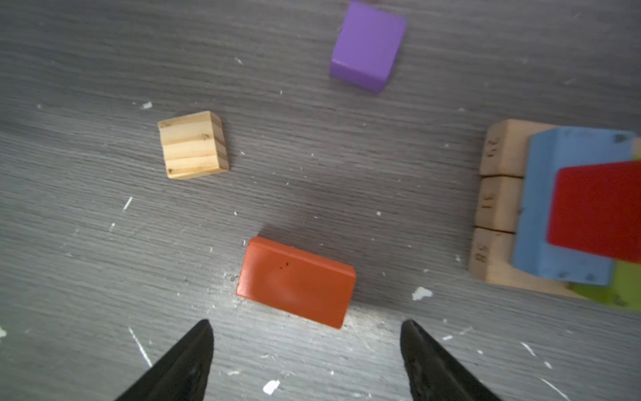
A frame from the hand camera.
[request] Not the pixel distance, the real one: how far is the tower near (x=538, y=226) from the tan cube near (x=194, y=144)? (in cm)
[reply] Approximately 16.7 cm.
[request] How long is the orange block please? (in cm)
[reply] Approximately 6.0 cm.
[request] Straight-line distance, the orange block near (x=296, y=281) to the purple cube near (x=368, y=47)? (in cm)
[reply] Approximately 11.6 cm.
